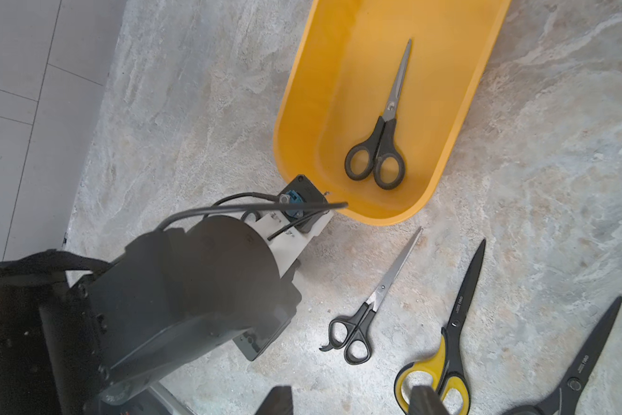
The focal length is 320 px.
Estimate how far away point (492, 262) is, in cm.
29.4
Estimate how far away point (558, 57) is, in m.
0.278
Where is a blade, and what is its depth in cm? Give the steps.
Position in the image: (380, 291)
Edge pixels: (373, 304), (419, 227)
Apparent span = sqrt((419 - 373)^2 + (304 - 227)^2) = 90 px
Real span: about 8.9 cm
Distance = focal length * real span / apparent span = 320 * 8.9 / 90 = 31.6 cm
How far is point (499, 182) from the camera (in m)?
0.295
